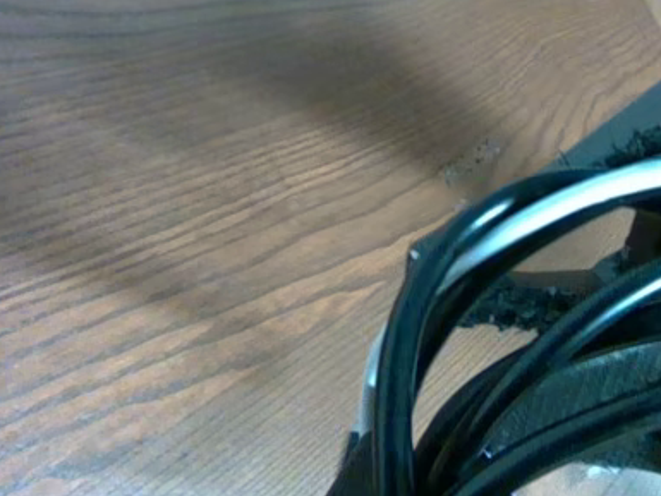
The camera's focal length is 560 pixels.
distance camera to the spot at pixel column 627, row 189 (metres) ... 0.085
the spot at pixel column 270, row 215 distance from lens (metres) ... 0.350
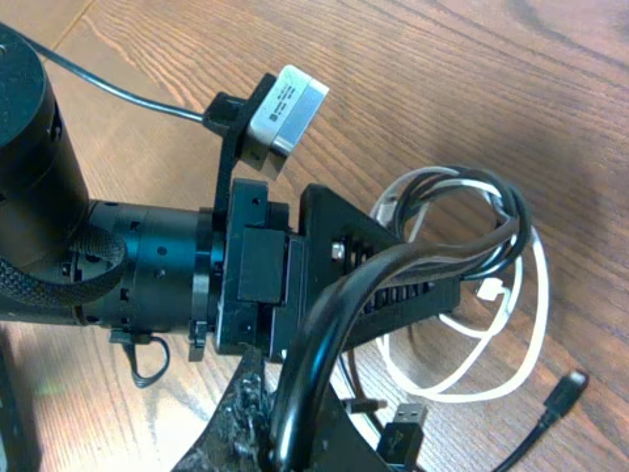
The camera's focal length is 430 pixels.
distance camera to the spot at pixel column 468, row 353 (metres) ... 0.286
the spot at pixel column 535, row 334 distance from lens (metres) ... 0.274
